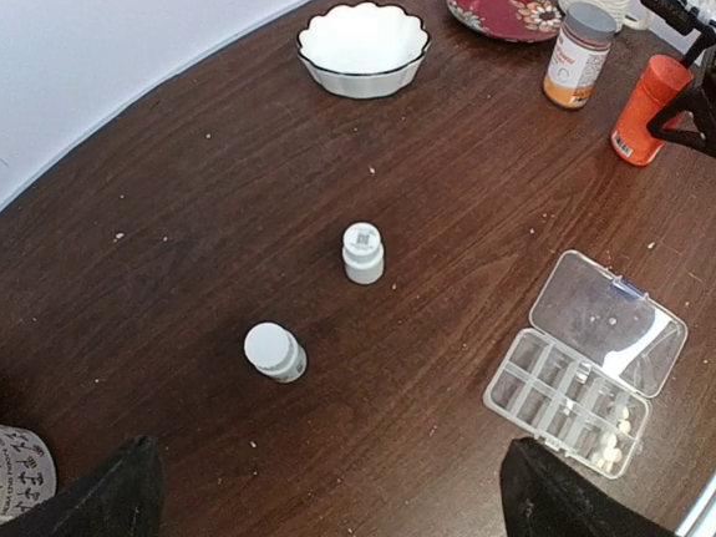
1. Relative to the white scalloped bowl at (362, 51), is the orange bottle farther from or closer to the camera?
Closer.
2. Say left or right: where is the gripper relative to the orange bottle in the picture?
Left.
3. Determine if the orange bottle sits right or left of the white scalloped bowl at (362, 51) in the picture.
Right.
4. If the goal is to widen the gap to the orange bottle, should the gripper travel up or down in the image?
Down.
